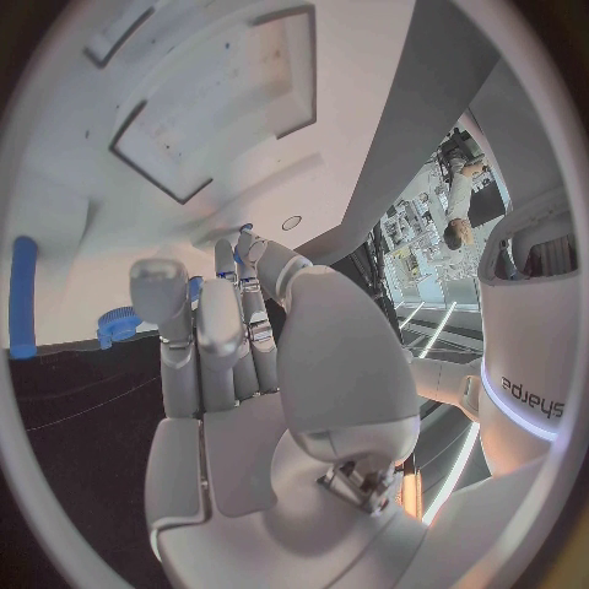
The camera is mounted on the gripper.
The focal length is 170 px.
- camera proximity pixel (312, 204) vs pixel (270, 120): Pixel (270, 120).
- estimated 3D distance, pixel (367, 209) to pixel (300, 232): 14 cm.
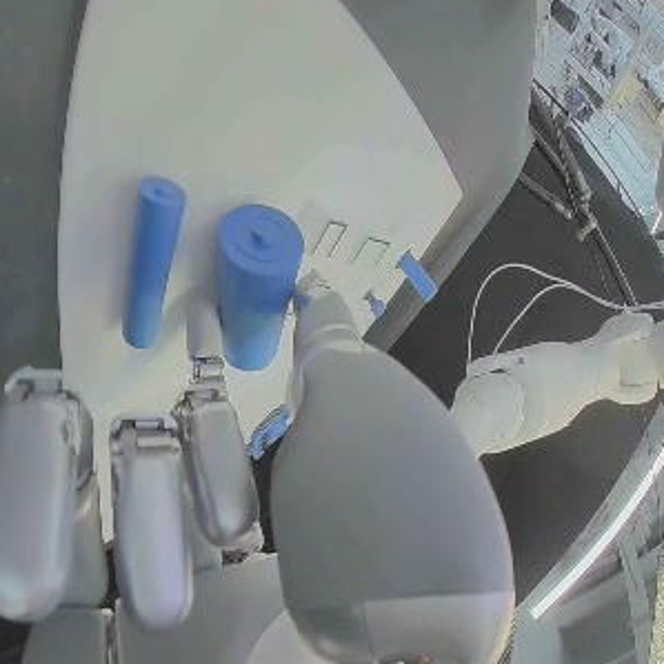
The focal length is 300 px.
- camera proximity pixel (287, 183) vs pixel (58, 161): Pixel (58, 161).
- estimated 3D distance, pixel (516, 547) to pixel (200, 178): 124 cm.
